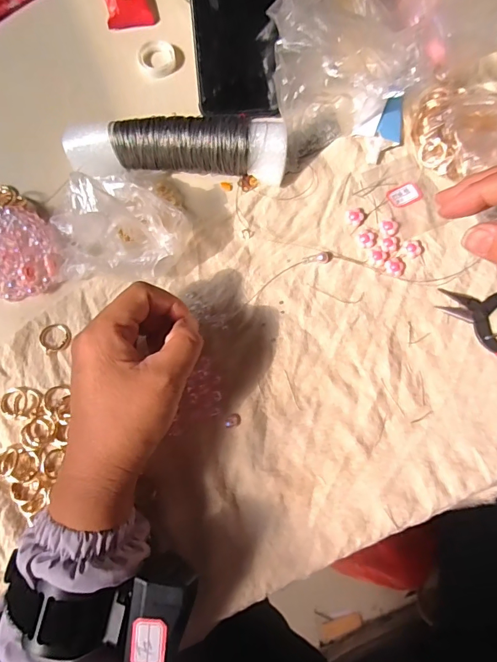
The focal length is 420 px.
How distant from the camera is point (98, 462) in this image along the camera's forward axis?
0.237 m

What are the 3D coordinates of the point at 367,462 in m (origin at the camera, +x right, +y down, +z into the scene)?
(0.088, 0.097, 0.309)

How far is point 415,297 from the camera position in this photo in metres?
0.339

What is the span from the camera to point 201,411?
313 mm

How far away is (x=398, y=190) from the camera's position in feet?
1.174

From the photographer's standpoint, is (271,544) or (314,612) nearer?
(271,544)

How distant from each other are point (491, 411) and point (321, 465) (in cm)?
13.7

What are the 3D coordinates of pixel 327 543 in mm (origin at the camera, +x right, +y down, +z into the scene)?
(56, 151, 297)

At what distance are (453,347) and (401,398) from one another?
0.060 metres

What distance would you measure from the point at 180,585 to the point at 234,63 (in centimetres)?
39.0

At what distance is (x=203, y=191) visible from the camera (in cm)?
36.6

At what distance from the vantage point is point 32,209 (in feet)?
1.177

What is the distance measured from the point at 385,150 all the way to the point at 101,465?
336mm

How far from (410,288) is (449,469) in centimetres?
14.1

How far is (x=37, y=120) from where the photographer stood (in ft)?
1.261

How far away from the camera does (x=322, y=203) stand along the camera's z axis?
360 millimetres

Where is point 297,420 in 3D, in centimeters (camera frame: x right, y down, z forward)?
(3.7, 6.8, 31.8)

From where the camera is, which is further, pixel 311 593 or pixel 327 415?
pixel 311 593

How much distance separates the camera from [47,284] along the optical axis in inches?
13.39

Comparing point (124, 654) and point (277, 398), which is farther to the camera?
point (277, 398)

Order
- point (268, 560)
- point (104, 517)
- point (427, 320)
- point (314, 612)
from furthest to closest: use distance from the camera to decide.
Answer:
1. point (314, 612)
2. point (427, 320)
3. point (268, 560)
4. point (104, 517)

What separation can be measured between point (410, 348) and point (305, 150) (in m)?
0.196

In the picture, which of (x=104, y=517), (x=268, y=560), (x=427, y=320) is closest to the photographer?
(x=104, y=517)
